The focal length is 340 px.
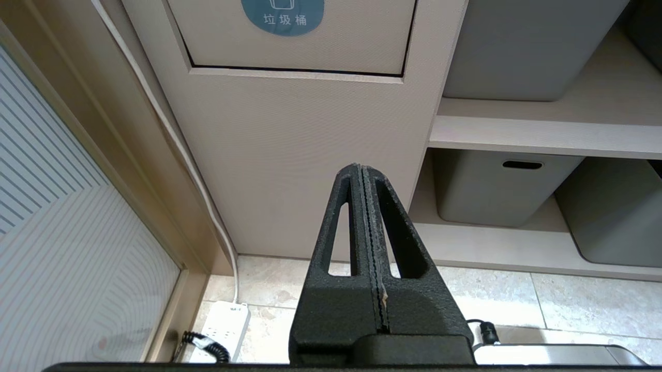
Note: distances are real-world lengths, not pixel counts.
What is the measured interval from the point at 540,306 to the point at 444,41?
75.2 cm

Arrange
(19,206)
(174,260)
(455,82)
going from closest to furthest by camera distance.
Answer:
(19,206), (455,82), (174,260)

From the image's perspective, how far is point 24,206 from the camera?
16.16 inches

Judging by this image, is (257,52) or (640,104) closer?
(257,52)

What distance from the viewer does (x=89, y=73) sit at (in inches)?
17.14

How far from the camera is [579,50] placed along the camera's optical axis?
536 millimetres

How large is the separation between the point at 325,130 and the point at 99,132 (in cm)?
33.6

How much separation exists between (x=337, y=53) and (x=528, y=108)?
38.9 cm

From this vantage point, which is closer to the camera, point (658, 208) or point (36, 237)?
point (36, 237)

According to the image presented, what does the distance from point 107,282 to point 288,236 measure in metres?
0.385

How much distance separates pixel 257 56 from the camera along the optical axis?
1.554 ft

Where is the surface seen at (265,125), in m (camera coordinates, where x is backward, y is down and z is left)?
(-0.552, -0.105, 0.107)

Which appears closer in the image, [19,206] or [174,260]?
[19,206]

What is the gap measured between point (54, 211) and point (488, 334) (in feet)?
2.337

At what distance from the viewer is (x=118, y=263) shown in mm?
583

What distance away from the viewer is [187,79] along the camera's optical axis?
1.618ft

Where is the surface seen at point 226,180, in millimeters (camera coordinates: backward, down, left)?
(-676, -17, 210)

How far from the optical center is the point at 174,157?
22.75 inches

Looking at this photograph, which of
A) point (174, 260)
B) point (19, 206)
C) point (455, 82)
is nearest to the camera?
point (19, 206)

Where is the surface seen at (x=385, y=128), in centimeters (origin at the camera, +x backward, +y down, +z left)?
(-54.0, -9.7, -8.8)

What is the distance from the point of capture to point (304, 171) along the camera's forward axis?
0.636m

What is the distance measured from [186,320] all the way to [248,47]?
0.680 meters

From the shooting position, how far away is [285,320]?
84.0 cm
